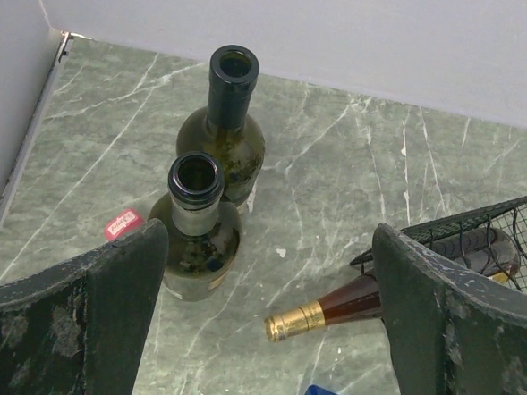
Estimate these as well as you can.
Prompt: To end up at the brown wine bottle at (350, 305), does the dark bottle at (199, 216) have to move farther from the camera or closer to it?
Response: farther

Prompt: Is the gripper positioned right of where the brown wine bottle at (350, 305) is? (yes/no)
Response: no

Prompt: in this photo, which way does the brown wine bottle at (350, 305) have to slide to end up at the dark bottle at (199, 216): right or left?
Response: left

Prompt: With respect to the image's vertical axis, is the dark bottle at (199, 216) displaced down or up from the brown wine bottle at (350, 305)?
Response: up

